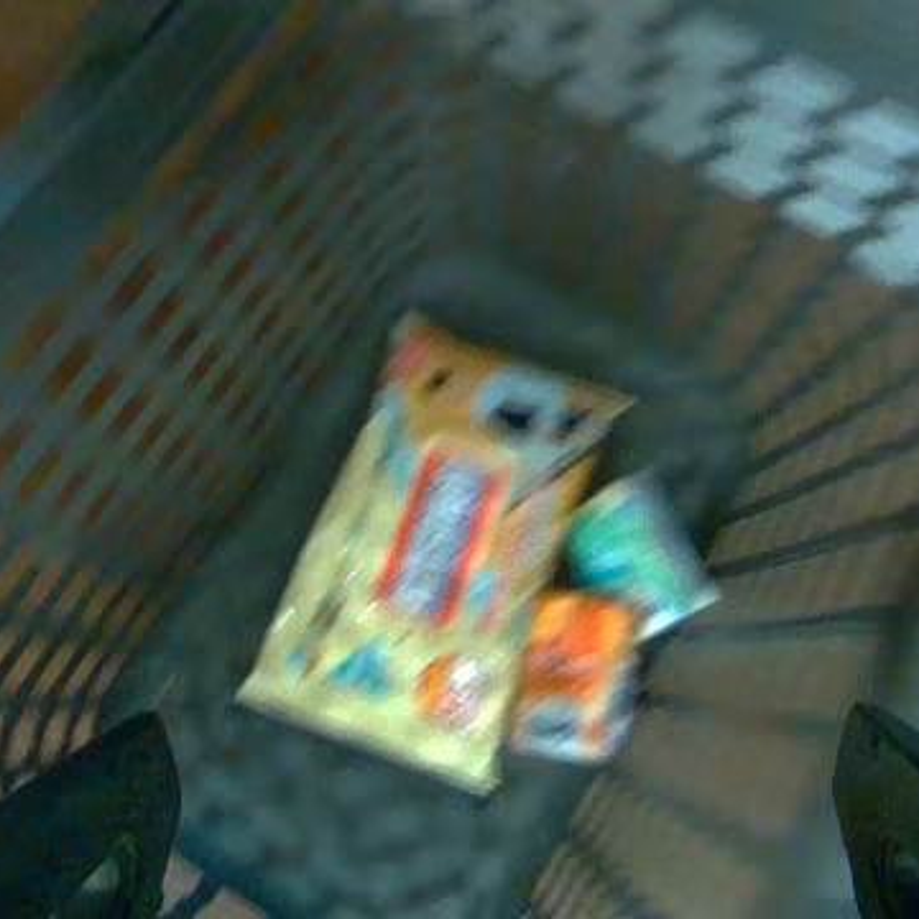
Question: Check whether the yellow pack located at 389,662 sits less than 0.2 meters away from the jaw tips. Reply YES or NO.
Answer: NO.

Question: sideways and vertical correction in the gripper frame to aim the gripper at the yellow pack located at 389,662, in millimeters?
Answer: left by 60 and down by 198

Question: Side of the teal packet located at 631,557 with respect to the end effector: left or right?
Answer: right

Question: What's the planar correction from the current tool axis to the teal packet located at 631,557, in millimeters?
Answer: right by 59 and down by 151

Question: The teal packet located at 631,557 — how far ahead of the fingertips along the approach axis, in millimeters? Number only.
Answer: 277

